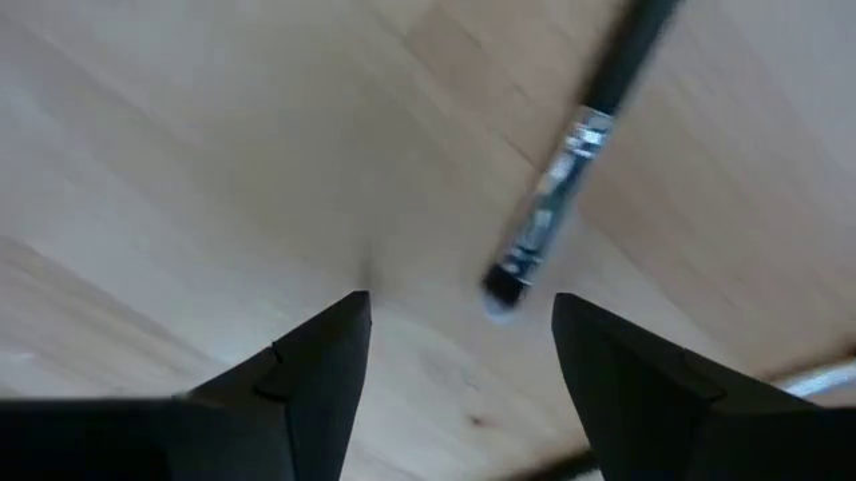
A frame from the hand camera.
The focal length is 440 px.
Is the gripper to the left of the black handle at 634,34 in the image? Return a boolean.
True
